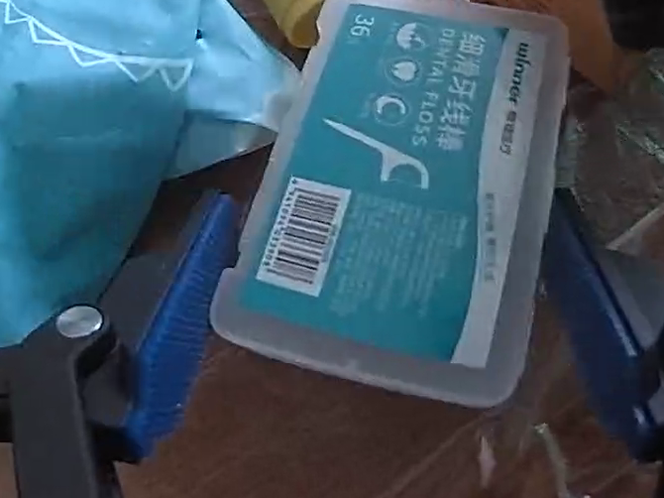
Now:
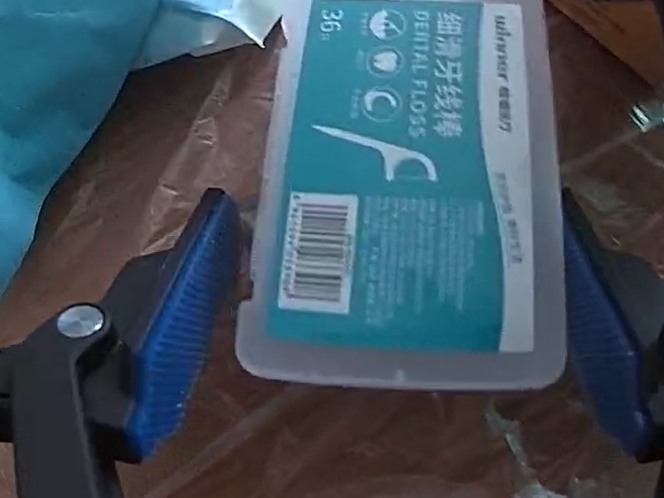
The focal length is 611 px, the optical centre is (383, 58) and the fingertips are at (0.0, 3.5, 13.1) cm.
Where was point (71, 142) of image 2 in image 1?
[109, 262]
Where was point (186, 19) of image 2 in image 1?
[216, 128]
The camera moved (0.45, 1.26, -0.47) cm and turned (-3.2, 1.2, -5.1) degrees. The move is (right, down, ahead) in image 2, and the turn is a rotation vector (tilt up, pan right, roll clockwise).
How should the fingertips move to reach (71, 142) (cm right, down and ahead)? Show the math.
In image 1: (109, 262)
Lens distortion: too large to triangulate
Estimated depth ≈ 12.1 cm
Right of the camera ≈ -6.9 cm
Down from the camera ≈ 1.8 cm
Offset = (right, down, depth) - fingertips = (-6.9, 1.8, 12.1) - (0.0, 3.5, 13.1) = (-6.9, -1.7, -1.0) cm
Between the fingers? no
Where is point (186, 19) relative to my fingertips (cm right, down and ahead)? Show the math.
In image 1: (216, 128)
Lens distortion: small
With the camera's turn undone = (216, 128) rotated by (3.2, -1.2, 5.1) degrees = (199, 78)
Shift in y = 78 - 19 = 59 px
Pixels from centre = 78 - 58 = 20 px
Depth = (focal length × move down - pixels from centre × move ahead) / shift = (611 × 1.26 - 20 × (-0.47)) / 59 = (769.86 - (-9.4)) / 59 = 779.26 / 59 = 13.2 cm
Right of the camera ≈ -4.4 cm
Down from the camera ≈ -0.9 cm
Offset = (right, down, depth) - fingertips = (-4.4, -0.9, 13.2) - (0.0, 3.5, 13.1) = (-4.4, -4.4, 0.1) cm
Between the fingers? no
